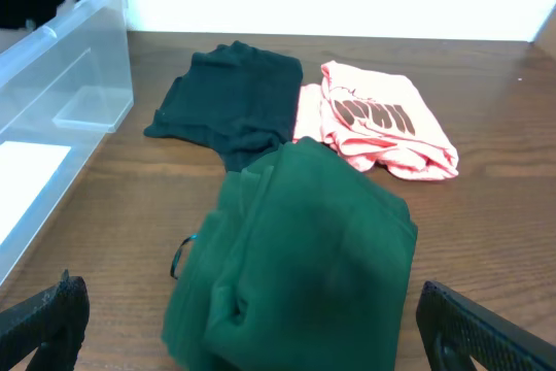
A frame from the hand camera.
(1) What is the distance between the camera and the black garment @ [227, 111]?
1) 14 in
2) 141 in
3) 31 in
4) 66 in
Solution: 1
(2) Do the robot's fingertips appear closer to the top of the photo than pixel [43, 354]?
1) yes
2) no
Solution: 1
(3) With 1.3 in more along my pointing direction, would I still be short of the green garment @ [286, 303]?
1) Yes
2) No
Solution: 1
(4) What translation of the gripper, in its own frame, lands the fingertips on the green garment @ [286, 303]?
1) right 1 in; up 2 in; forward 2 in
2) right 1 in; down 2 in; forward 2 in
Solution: 2
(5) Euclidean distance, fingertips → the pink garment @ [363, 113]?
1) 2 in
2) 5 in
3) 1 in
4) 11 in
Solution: 4
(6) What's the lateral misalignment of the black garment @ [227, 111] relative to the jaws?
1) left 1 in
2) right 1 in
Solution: 1
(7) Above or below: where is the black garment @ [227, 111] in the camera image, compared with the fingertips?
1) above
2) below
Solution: 1
